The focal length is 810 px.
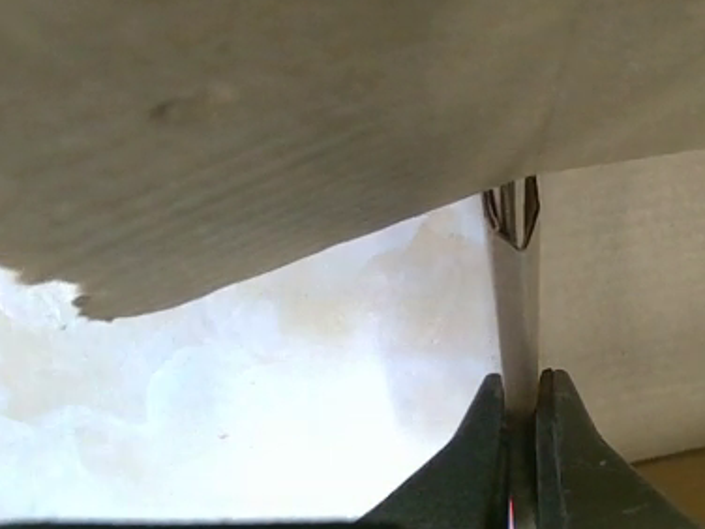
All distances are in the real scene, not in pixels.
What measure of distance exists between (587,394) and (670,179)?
5.3 centimetres

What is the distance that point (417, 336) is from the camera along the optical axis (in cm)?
17.8

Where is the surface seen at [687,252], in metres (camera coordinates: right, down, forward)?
(0.070, -0.003, 0.161)

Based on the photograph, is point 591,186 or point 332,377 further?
point 332,377

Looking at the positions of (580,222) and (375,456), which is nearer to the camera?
(580,222)

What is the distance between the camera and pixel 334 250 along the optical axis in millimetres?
170

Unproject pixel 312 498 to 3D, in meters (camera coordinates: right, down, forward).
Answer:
(-0.009, 0.055, 0.196)

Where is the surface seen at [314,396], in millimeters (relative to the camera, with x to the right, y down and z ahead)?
(-8, 29, 185)

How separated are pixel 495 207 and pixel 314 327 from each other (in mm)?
50

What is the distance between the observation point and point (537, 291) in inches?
6.50

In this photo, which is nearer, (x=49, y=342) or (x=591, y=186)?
(x=591, y=186)

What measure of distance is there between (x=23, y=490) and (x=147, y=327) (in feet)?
0.167

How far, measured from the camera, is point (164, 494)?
7.72 inches

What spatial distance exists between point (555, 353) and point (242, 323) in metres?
0.067

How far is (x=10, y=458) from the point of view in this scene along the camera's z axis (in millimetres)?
192

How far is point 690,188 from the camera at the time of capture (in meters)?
0.155

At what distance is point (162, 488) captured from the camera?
19.5 cm

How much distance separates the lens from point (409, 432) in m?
0.188

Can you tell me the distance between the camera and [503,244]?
6.11 inches

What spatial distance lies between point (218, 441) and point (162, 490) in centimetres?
1.9

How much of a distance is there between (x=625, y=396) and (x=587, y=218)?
4.6cm
